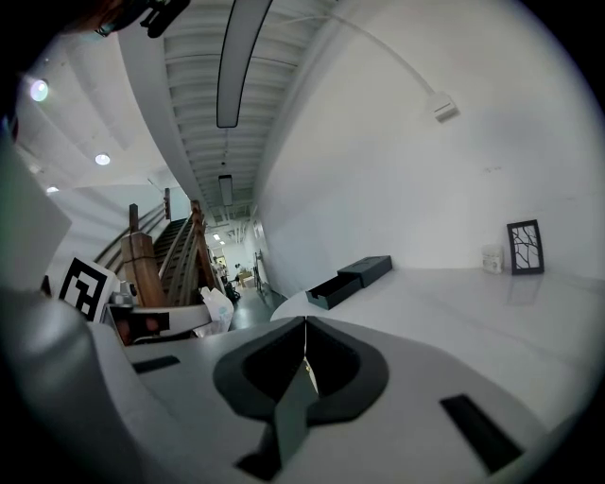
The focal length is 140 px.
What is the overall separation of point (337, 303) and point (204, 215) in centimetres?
372.5

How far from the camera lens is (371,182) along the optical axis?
0.630 meters

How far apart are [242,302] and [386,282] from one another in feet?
10.368

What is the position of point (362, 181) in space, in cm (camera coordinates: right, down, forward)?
(29.8, -31.9, 67.1)

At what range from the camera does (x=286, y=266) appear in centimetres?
195.4

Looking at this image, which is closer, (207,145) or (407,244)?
(407,244)

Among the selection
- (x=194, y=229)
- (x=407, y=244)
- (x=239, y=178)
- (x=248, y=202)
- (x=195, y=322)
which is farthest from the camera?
(x=248, y=202)

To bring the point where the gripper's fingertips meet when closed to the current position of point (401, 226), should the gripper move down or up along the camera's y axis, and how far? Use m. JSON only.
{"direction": "up", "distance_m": 0.130}

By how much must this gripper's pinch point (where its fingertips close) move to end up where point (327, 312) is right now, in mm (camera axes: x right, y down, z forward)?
(82, 170, 329)

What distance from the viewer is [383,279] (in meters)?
0.556

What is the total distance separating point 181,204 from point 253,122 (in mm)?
3464

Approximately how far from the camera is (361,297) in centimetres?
46.9

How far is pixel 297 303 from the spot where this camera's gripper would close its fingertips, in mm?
503

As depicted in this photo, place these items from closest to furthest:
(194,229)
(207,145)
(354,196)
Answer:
(354,196), (207,145), (194,229)

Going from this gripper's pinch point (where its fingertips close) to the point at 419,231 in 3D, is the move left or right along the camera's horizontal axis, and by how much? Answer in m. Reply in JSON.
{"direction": "right", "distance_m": 0.473}

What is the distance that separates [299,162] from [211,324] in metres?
1.272

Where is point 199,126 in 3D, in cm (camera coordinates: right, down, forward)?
(-118.0, -133.1, 112.1)

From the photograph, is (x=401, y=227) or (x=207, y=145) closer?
(x=401, y=227)

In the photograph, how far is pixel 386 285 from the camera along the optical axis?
0.491 metres

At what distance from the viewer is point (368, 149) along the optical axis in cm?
58.6

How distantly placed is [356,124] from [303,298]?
89.8 centimetres

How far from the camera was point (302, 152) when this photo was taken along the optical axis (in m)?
1.060

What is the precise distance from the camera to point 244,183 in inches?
104.10

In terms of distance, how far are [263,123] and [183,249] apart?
1.802 meters

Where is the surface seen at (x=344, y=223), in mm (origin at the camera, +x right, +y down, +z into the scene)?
(247, -126, 858)

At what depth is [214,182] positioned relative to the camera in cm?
228.5
